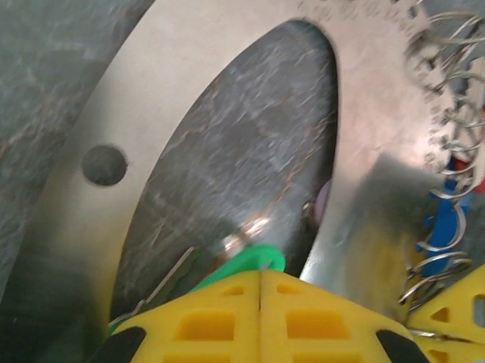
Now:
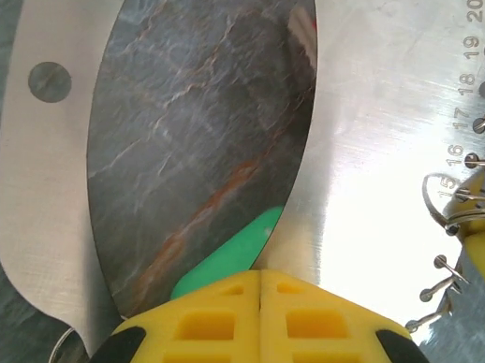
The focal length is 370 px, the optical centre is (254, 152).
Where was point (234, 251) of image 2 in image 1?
hidden
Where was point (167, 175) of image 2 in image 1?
[161, 245]
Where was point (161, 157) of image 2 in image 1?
[153, 226]
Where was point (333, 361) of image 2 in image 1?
on the gripper
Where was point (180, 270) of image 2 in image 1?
hidden
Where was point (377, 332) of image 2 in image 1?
on the gripper
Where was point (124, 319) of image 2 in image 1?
on the gripper
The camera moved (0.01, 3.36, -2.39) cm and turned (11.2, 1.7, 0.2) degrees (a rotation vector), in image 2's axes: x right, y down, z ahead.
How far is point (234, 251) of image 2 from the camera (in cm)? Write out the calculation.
Match in image 1: hidden, so can't triangulate
Depth ≈ 10.9 cm
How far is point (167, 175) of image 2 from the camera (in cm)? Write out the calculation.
Match in image 1: (161, 245)
Lens distortion: small
With the camera's turn undone = (161, 245) rotated by (-11.2, -1.7, -0.2) degrees = (142, 329)
Parallax in y = 329 − 175 = 154 px
Pixels from centre = 329 − 152 = 177 px
Depth = (focal length × move down − pixels from centre × move ahead) / parallax = (370 × 3.36 − 177 × (-2.39)) / 154 = (1243.2 − (-423.03)) / 154 = 1666.23 / 154 = 10.8 cm
